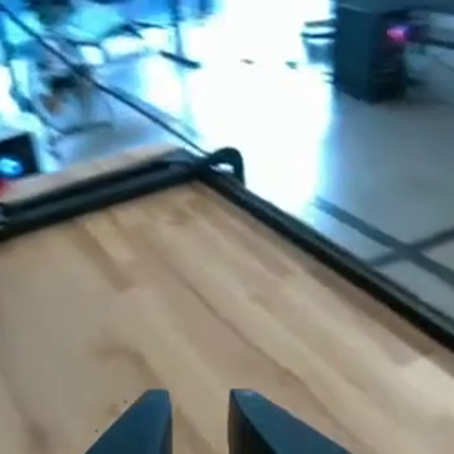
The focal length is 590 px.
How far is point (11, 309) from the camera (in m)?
0.640
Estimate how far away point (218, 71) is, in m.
4.286
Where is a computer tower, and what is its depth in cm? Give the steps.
Location: (367, 49)
Edge pixels: (333, 52), (404, 54)
Apparent size = √((404 - 333)² + (54 - 52)²) = 71 px
True size ≈ 39.1 cm
Depth = focal length · true size / apparent size = 590 · 39.1 / 71 = 324.9 cm
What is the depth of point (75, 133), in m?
3.516
